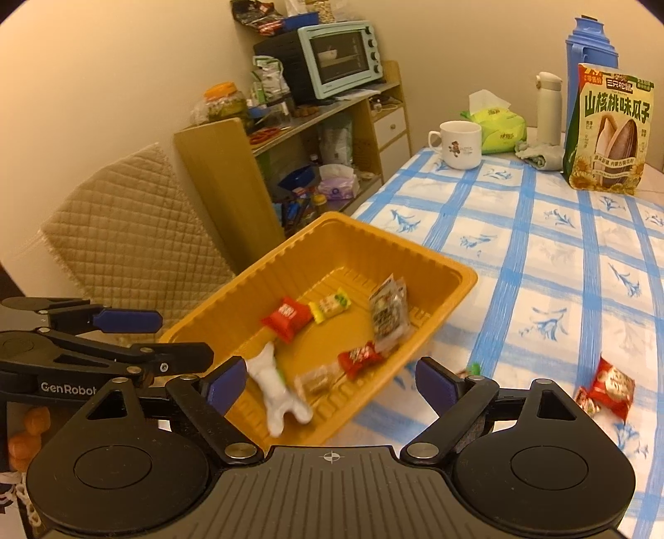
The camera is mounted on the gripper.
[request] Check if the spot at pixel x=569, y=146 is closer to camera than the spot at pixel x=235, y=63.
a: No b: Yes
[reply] b
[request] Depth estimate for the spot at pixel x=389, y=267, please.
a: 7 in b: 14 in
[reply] b
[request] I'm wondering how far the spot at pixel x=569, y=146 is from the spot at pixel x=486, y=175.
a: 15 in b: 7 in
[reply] b
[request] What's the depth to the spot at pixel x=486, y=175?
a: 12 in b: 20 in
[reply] b
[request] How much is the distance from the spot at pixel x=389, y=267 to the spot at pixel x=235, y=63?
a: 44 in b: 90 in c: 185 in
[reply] a
